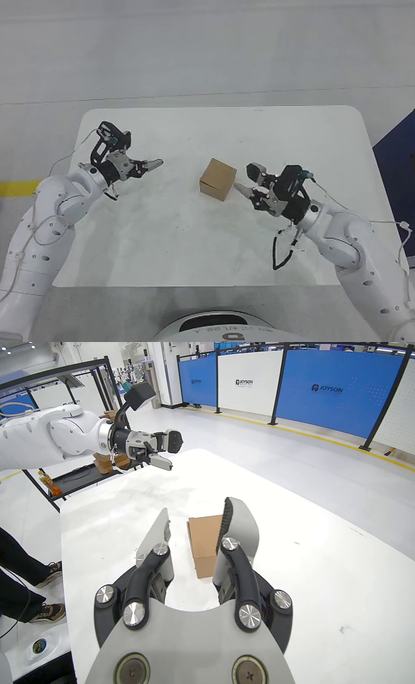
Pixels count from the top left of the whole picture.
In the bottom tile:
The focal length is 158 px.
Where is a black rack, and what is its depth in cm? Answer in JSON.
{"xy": [82, 479], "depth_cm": 124.4}
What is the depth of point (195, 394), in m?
3.644
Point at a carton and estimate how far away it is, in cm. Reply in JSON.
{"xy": [202, 546], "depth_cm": 25.7}
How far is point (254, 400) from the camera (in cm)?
275.4
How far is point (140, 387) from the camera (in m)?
0.295
